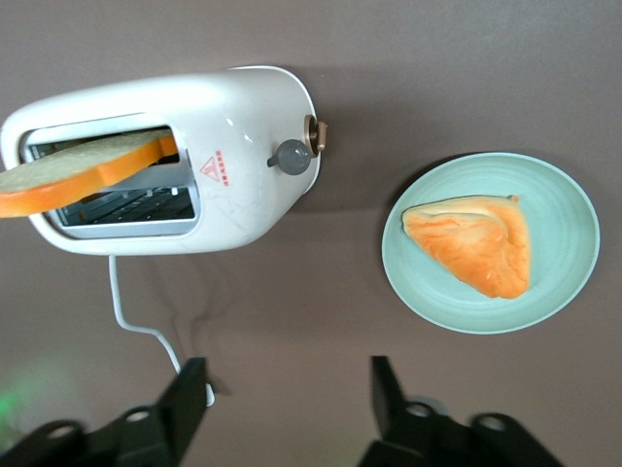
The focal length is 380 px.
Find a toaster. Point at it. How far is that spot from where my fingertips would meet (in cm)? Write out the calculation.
Where the fingertips would meet: pixel (291, 363), depth ≈ 15.5 cm
Toaster: pixel (249, 135), depth ≈ 24.2 cm
Ahead = object depth - fingertip depth = 24.2 - 15.5 = 8.7 cm
Right of the fingertips ≈ -3.3 cm
Down from the fingertips ≈ -11.7 cm
Total distance = sqrt(ahead^2 + right^2 + down^2) = sqrt(8.7^2 + (-3.3)^2 + (-11.7)^2) = 14.9 cm
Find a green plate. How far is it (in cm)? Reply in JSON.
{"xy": [558, 209], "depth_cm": 35.3}
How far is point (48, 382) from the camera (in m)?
0.681
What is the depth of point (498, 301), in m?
0.405
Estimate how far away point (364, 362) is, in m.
0.489
